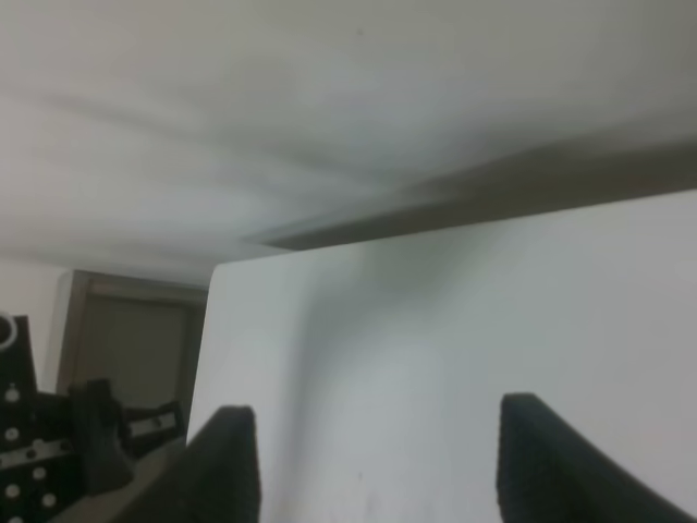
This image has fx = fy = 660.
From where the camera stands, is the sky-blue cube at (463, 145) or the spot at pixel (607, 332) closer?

I'd need a view that shows the sky-blue cube, and this one doesn't.

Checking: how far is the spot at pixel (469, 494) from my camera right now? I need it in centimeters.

The depth of the spot at pixel (469, 494) is 34 centimeters.

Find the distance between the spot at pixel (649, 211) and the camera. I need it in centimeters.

The estimated depth of the spot at pixel (649, 211) from the camera is 27 centimeters.

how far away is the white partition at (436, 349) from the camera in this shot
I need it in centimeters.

The white partition at (436, 349) is at a depth of 39 centimeters.

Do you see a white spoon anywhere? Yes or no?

No

